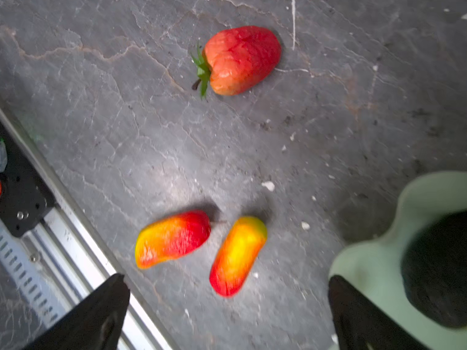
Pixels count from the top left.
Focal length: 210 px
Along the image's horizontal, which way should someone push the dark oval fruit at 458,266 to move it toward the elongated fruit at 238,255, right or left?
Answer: left
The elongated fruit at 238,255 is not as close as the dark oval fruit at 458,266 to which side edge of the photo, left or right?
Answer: right
